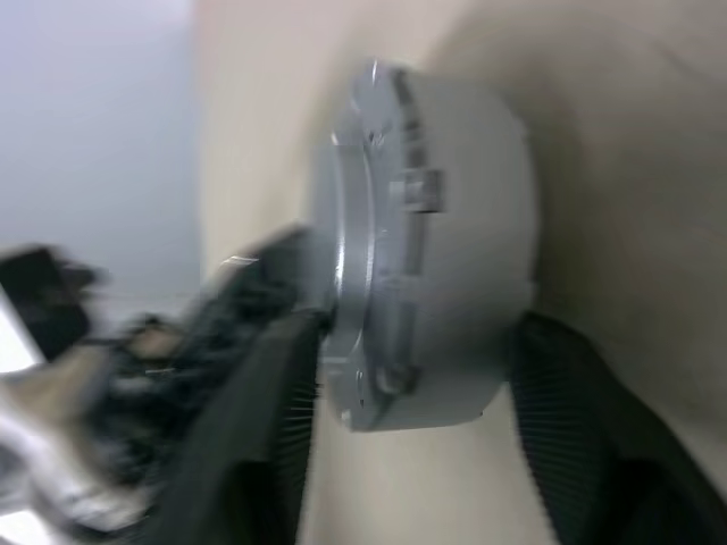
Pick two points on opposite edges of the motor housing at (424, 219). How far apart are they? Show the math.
Real span ≈ 7.5 cm
Edge pixels: (424, 74), (424, 427)
Apparent span = 427 - 74 = 353 px
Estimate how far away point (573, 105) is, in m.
0.091
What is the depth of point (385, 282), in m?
0.086
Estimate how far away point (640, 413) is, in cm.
6.8
